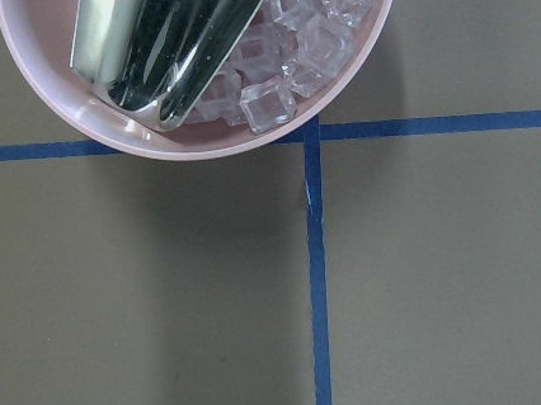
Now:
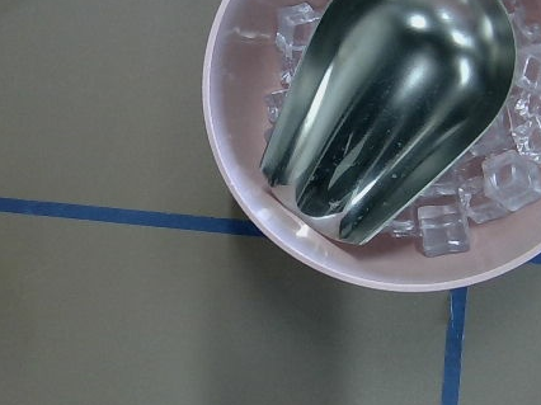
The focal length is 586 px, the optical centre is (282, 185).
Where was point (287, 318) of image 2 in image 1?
[153, 228]
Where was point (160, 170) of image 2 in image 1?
[11, 103]
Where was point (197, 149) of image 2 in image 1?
hidden
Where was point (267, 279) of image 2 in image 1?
[129, 194]
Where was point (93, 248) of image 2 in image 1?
out of view
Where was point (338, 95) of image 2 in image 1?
out of view
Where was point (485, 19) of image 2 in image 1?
out of view
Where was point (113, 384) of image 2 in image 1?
out of view
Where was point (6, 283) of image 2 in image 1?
out of view
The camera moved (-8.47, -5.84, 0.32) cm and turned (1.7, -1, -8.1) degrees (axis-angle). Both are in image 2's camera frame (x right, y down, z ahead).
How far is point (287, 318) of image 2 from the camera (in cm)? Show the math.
Same point in image 1: (153, 228)
Lens distortion: small
Without the rotation = (153, 228) rotated by (-1.7, 1, 8.1) degrees = (157, 227)
Shift in x = 157 - 287 = -130 px
Pixels from centre = 157 - 282 = -125 px
Depth = (focal length * move right - pixels from centre * move ahead) / shift = (586 * (-8.47) - (-125) * 0.32) / (-130) = (-4963.42 - (-40)) / (-130) = -4923.42 / (-130) = 37.9 cm
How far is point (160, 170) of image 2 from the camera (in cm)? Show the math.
Same point in image 1: (11, 103)
Lens distortion: small
Without the rotation = (11, 103) rotated by (-1.7, 1, 8.1) degrees = (37, 85)
Shift in x = 37 - 160 = -123 px
Pixels from centre = 37 - 282 = -245 px
Depth = (focal length * move right - pixels from centre * move ahead) / shift = (586 * (-8.47) - (-245) * 0.32) / (-123) = (-4963.42 - (-78.4)) / (-123) = -4885.02 / (-123) = 39.7 cm
